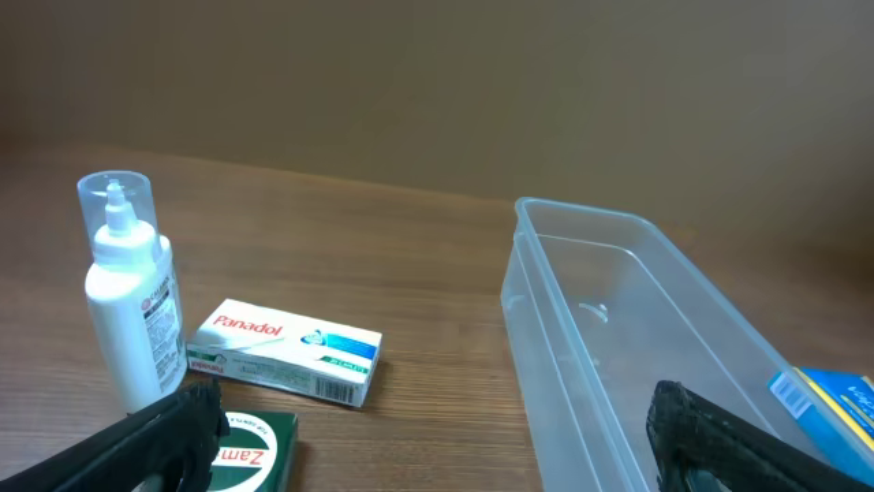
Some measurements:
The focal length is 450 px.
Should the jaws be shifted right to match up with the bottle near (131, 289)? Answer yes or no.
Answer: No.
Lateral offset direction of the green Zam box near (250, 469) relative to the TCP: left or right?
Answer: It's left for the green Zam box near (250, 469).
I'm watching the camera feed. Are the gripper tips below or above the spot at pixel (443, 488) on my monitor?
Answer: In the image, the gripper tips are above the spot at pixel (443, 488).
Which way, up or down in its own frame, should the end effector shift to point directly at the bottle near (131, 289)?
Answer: To aim directly at the bottle near (131, 289), the end effector must shift, in its own frame, down.
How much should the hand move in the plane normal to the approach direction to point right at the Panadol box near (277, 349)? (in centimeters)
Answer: The in-plane displacement from the gripper axis to the Panadol box near (277, 349) amounts to 10.4 cm to the left and 11.4 cm down.
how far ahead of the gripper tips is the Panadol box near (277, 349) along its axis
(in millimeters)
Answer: 158 mm from the fingertips.
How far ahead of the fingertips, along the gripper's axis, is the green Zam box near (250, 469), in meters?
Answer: 0.077 m from the fingertips.
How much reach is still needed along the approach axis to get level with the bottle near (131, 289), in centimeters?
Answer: Approximately 11.8 cm.
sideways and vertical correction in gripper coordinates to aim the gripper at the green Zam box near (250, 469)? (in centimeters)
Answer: Move the gripper 9.3 cm to the left and 12.3 cm down.
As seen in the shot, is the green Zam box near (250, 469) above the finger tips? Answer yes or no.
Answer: No.
